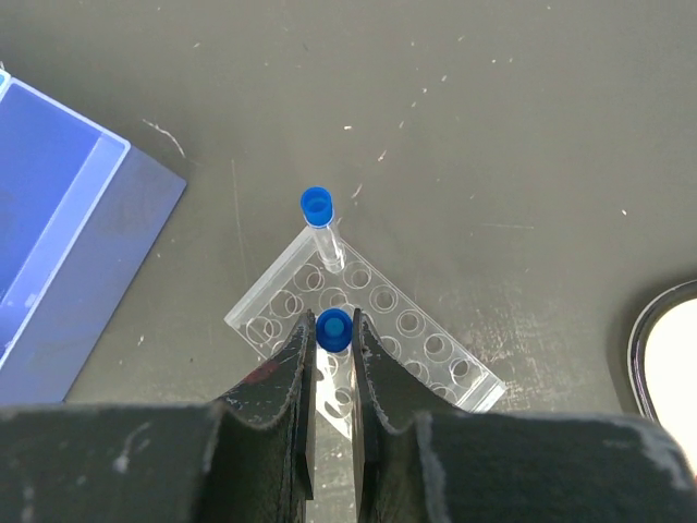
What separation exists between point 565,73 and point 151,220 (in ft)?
0.880

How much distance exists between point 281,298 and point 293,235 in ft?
0.129

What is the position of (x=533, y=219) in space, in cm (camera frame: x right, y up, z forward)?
(11.0, 2.7, 25.3)

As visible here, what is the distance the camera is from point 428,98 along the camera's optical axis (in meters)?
0.266

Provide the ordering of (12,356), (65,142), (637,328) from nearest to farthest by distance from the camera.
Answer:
1. (12,356)
2. (637,328)
3. (65,142)

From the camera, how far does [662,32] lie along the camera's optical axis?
0.840 ft

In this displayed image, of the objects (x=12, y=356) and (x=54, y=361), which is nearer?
(x=12, y=356)

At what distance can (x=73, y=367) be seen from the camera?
10.21 inches

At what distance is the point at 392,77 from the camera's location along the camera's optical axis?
270mm

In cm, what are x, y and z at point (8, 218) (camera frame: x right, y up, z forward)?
(-20.0, 2.7, 24.8)

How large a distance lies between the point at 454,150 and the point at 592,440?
24.8cm

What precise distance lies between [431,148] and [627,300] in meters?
0.144

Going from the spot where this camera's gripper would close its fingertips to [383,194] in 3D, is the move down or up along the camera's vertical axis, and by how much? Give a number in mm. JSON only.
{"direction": "up", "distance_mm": 64}

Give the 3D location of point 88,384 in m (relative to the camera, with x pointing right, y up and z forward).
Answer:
(-0.165, -0.076, 0.269)

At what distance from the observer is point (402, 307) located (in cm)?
25.2

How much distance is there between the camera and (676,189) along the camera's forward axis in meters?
0.246

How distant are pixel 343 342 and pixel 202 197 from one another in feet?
0.641

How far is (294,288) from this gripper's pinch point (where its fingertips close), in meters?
0.114

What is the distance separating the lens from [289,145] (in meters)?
0.272

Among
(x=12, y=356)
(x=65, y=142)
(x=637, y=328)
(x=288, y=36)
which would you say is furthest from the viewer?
(x=288, y=36)

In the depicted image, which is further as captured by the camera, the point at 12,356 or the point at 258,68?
the point at 258,68

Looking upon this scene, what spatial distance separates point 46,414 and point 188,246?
0.251 m

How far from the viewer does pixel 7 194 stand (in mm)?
239

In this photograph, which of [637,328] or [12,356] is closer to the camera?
[12,356]

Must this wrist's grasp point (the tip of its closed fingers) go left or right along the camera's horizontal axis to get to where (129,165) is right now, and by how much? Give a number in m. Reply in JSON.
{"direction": "left", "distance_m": 0.106}

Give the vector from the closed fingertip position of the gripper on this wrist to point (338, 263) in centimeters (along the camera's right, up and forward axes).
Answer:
(-0.3, 2.1, 10.9)

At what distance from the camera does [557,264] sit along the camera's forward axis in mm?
249
